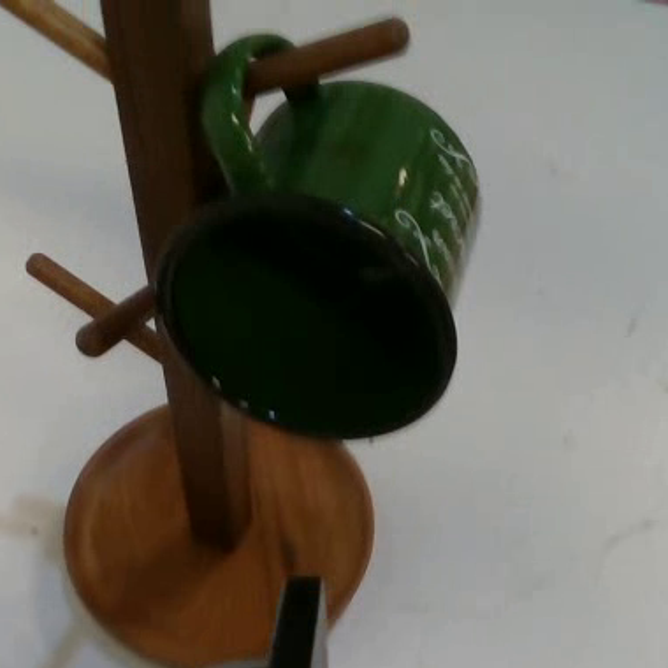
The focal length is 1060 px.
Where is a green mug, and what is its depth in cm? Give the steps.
Location: (306, 290)
Edge pixels: (278, 423), (366, 83)
Apparent size = √((366 − 278)² + (423 − 83)²) = 351 px
Physical size ≈ 10.6 cm
Distance from the camera = focal length × physical size ÷ apparent size = 1060 × 10.6 ÷ 351 = 32.0 cm
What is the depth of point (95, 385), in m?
0.571
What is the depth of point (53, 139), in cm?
67.8
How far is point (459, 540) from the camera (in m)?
0.524
